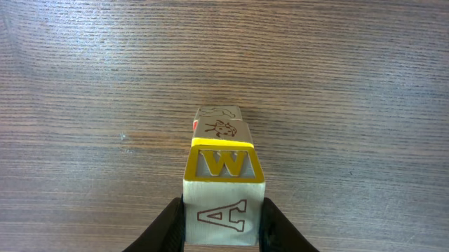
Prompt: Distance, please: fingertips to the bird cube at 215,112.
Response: About 7.1cm from the bird cube at 215,112.

